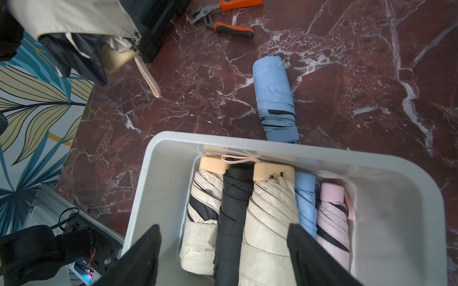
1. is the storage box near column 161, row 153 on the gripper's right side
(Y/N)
N.
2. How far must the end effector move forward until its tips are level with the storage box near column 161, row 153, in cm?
13.5
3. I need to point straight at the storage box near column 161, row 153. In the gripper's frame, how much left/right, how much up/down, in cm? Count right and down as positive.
-9.3, 2.9
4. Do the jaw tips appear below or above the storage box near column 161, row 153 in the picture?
Below.
